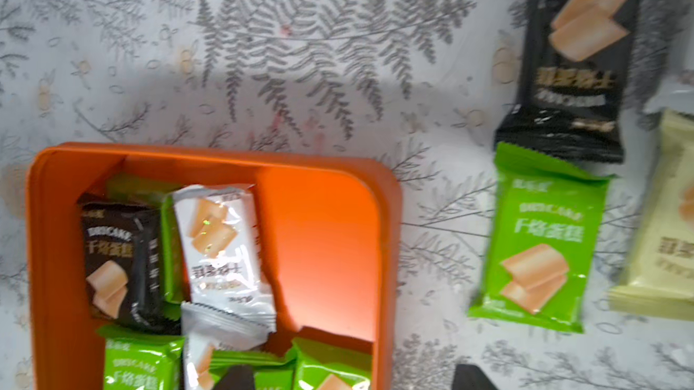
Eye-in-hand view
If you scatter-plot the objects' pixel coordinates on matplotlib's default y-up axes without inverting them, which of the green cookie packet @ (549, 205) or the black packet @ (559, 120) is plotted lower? The black packet
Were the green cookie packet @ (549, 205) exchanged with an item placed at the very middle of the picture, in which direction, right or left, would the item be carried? Right
